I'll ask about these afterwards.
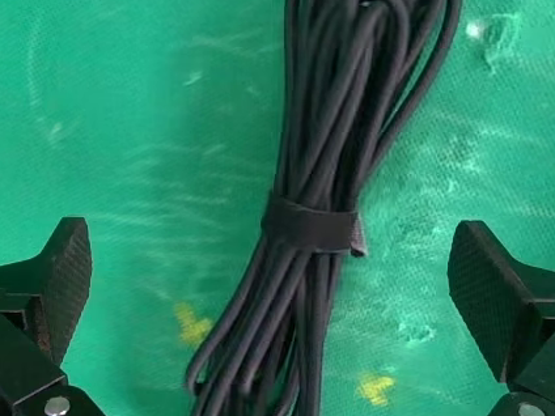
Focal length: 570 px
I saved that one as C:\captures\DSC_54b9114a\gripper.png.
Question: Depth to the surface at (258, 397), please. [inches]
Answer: 6.8 inches.

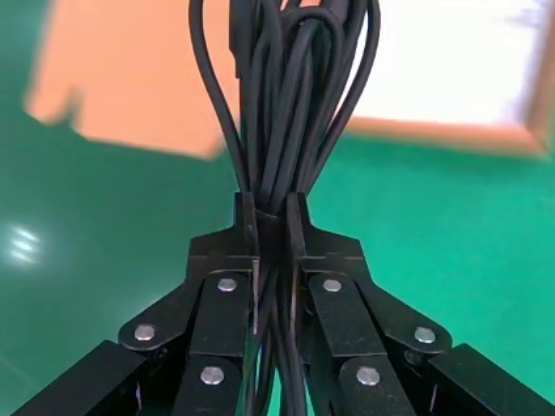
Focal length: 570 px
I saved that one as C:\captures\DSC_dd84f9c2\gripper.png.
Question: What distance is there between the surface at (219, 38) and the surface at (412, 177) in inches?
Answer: 6.7 inches.

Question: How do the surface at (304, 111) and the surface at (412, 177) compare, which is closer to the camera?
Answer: The surface at (304, 111).

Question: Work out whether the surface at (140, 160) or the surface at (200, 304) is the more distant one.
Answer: The surface at (140, 160).

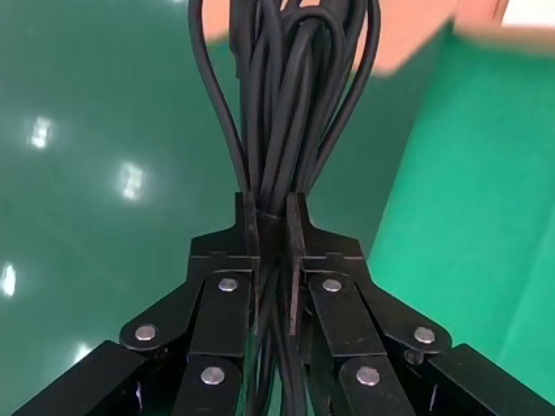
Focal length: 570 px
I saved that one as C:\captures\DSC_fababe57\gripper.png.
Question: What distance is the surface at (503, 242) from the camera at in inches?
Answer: 15.6 inches.

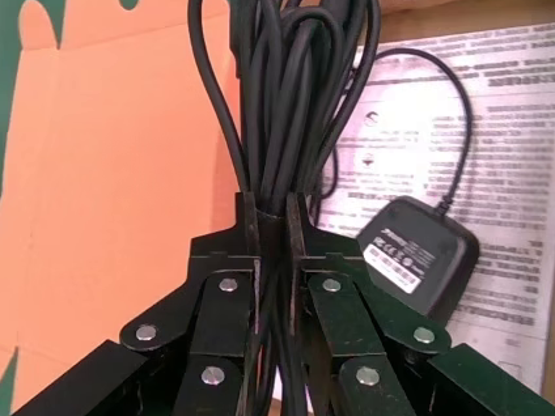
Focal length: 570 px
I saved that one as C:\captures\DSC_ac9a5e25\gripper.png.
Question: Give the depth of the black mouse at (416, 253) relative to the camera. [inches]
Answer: 10.4 inches.

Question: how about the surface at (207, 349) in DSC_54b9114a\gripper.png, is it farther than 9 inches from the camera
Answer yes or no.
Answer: No.

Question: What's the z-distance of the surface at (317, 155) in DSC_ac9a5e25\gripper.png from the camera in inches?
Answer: 6.5 inches.

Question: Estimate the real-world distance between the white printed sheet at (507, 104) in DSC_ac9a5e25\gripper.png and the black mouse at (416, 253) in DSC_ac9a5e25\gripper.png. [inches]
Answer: 3.1 inches.

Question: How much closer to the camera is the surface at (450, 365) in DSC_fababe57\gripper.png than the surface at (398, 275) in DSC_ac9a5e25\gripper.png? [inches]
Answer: 6.5 inches.

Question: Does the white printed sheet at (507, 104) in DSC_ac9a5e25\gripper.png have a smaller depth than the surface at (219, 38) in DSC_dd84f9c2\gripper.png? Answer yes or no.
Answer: Yes.

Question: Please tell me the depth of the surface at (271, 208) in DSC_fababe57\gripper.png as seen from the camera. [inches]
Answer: 6.5 inches.

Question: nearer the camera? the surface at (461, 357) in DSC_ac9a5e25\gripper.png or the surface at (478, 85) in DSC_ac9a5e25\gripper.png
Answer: The surface at (461, 357) in DSC_ac9a5e25\gripper.png.

